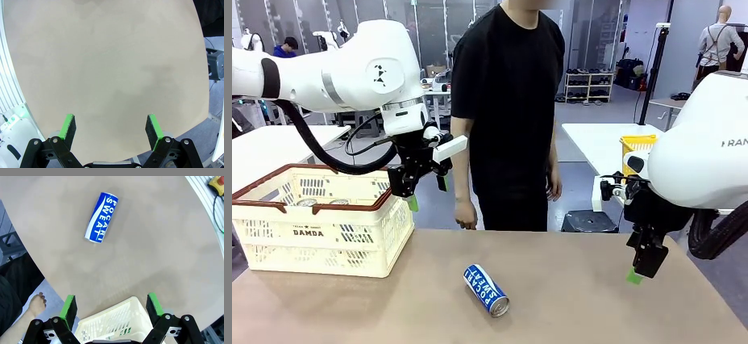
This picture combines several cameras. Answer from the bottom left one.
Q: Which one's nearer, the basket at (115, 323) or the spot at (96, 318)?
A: The basket at (115, 323) sits closer.
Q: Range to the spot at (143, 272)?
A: I'd estimate 38.4cm.
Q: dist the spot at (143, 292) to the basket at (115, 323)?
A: Roughly 13.8cm in a straight line.
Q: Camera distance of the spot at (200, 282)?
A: Looks like 37.7cm.
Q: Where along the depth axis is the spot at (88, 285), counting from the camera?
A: The depth is 41.2cm.
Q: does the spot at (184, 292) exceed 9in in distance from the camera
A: Yes.
